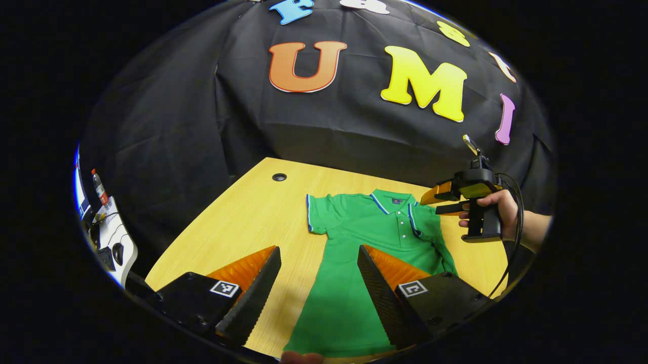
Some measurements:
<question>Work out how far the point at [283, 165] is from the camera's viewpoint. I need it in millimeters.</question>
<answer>645 mm</answer>
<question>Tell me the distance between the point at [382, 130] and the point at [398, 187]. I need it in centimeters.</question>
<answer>25.3 cm</answer>
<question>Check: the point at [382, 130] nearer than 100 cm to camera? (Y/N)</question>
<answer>Y</answer>
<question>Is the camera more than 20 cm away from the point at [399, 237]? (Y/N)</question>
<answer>Y</answer>
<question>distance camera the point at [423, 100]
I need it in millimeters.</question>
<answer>397 mm</answer>
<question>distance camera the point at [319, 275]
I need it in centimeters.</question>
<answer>26.6 cm</answer>
